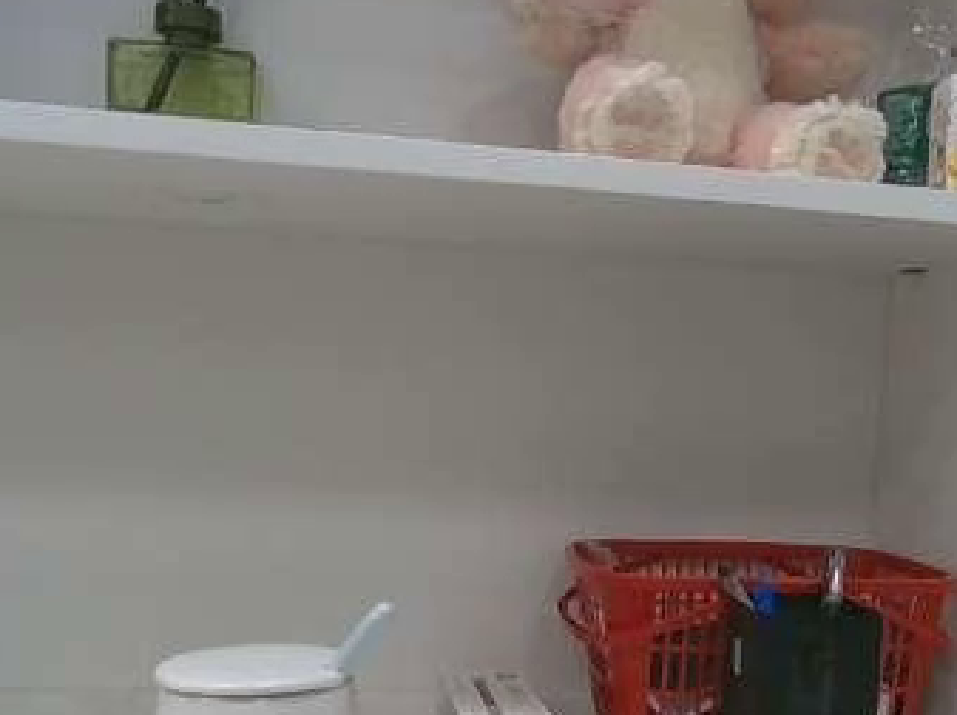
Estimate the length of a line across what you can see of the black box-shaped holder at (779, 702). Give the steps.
True size: about 8.4 cm
Edge pixels: (724, 699), (874, 709)
Size in pixels = sqrt((874 - 724)^2 + (709 - 699)^2) = 150 px
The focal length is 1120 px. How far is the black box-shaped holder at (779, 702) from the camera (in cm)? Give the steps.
Depth = focal length * true size / size in pixels = 1120 * 8.4 / 150 = 62.7 cm
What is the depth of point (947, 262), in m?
0.769
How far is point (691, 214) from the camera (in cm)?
62.8
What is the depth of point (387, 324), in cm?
79.4
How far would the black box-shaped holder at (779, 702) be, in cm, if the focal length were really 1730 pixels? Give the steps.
Depth = focal length * true size / size in pixels = 1730 * 8.4 / 150 = 96.9 cm
